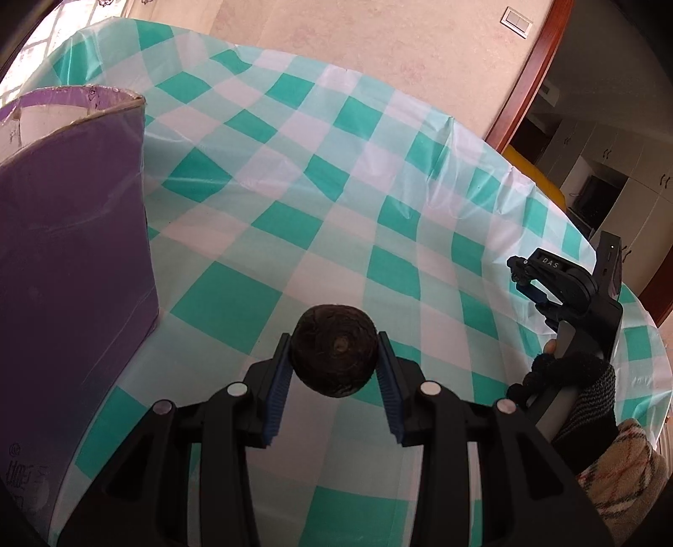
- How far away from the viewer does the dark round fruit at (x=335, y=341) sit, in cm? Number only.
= 10.8
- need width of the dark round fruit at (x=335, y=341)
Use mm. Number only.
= 38
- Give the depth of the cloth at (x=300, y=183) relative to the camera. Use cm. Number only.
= 28.8
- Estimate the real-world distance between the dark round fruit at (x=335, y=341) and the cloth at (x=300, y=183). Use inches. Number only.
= 9.0
